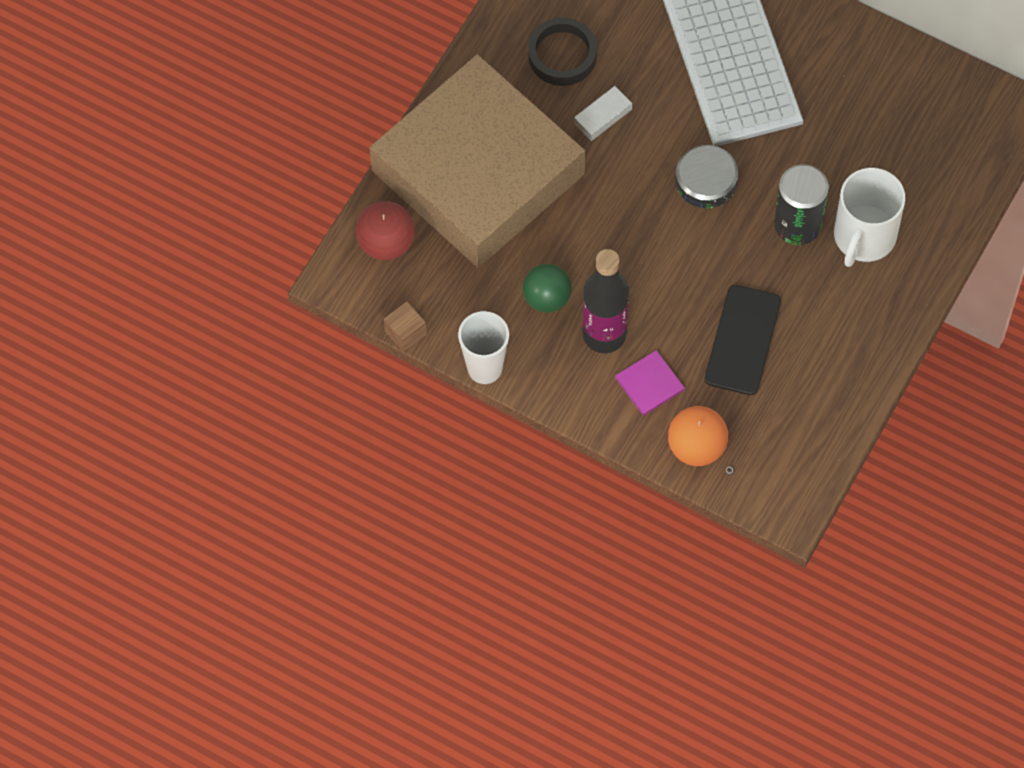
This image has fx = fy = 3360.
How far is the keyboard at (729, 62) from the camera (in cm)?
476.3
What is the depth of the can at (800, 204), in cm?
448.0
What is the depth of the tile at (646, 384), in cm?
459.4
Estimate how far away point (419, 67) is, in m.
5.692
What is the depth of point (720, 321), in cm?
456.3
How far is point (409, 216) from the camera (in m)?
4.578
